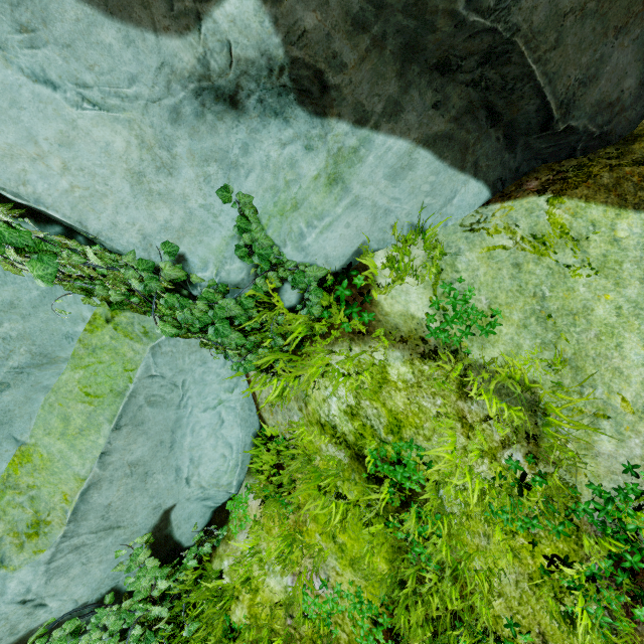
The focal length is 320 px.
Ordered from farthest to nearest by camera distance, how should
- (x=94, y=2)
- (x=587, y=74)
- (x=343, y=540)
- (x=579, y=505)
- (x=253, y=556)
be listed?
1. (x=253, y=556)
2. (x=343, y=540)
3. (x=579, y=505)
4. (x=587, y=74)
5. (x=94, y=2)

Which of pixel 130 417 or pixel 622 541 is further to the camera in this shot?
pixel 130 417

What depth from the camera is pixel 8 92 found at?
6.14 ft

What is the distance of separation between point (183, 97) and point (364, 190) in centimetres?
145

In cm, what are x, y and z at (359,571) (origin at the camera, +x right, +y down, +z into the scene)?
(39, 259, 335)

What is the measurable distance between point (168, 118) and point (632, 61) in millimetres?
3284

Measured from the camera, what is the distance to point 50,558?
116 inches

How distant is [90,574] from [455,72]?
5.52m

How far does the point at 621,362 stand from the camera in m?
2.41

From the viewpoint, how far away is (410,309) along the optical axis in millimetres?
3002

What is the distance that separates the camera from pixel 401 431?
10.5 ft

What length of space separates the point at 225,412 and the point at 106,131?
10.2ft

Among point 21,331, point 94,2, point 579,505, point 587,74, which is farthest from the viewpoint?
point 21,331

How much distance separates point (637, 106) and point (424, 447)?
3295mm

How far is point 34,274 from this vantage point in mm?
2209

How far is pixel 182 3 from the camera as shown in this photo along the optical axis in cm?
180

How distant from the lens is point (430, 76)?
227cm

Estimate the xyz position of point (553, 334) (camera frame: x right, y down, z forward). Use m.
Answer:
(1.88, 0.10, 2.60)

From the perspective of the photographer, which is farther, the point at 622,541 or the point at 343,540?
the point at 343,540

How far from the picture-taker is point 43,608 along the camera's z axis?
9.99 feet

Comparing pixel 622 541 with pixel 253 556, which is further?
pixel 253 556

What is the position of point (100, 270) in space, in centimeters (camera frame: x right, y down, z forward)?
(-175, -41, 254)

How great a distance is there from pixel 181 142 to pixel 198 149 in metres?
0.13
